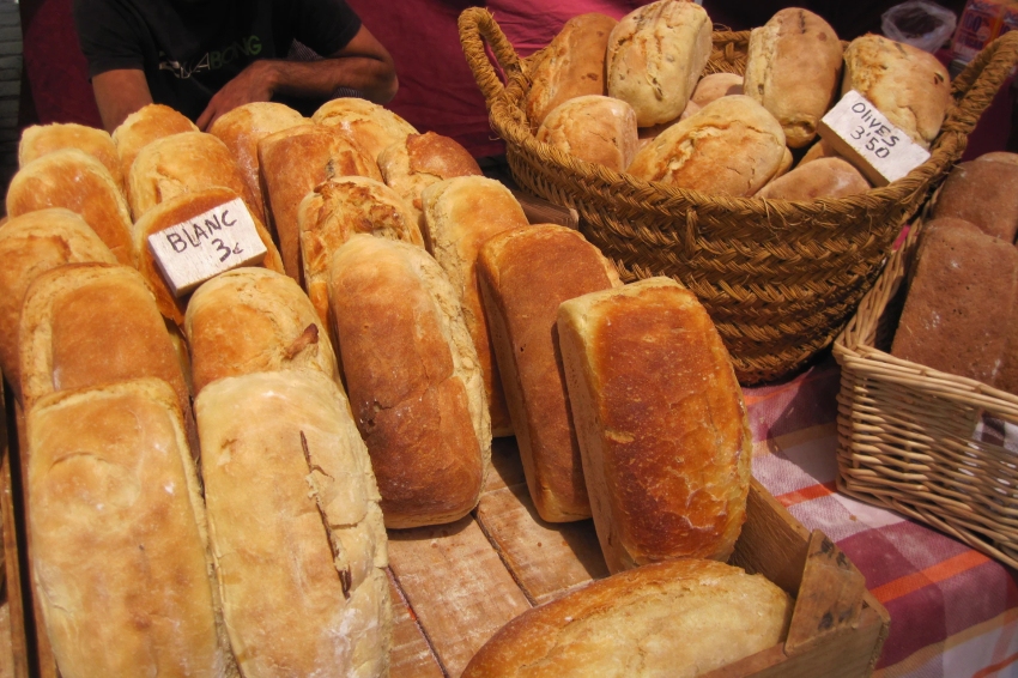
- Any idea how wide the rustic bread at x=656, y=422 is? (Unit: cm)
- Approximately 12.3 centimetres.
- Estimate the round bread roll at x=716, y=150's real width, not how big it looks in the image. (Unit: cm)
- Approximately 9.0 centimetres.
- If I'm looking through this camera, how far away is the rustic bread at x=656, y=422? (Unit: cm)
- Approximately 65.9 centimetres.
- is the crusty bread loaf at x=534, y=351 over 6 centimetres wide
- Yes.
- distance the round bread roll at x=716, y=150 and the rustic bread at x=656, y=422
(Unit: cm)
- Approximately 34.1 centimetres.
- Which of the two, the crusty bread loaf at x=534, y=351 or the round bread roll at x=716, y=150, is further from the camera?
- The round bread roll.
